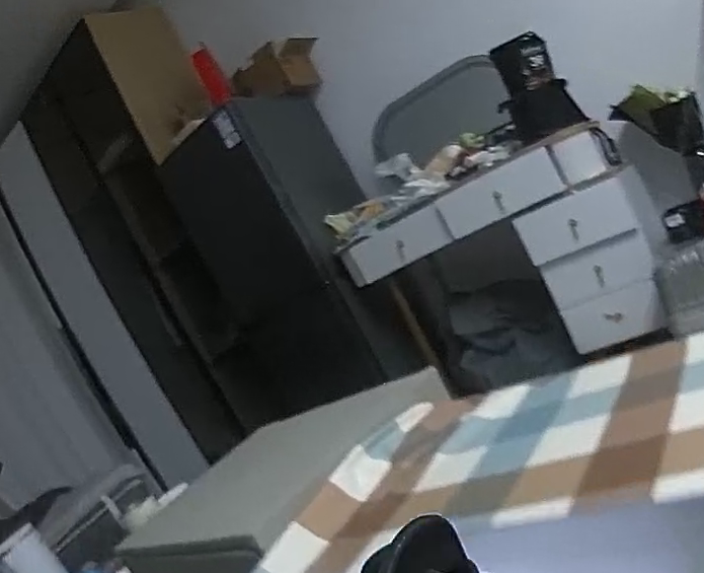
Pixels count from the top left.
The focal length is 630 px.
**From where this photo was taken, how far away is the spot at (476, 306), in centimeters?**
217.8

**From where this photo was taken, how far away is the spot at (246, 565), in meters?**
0.569

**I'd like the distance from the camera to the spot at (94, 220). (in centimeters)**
290.3

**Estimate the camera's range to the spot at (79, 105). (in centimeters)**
270.8

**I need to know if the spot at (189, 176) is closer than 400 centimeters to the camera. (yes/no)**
Yes

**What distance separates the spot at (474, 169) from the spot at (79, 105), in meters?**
1.921

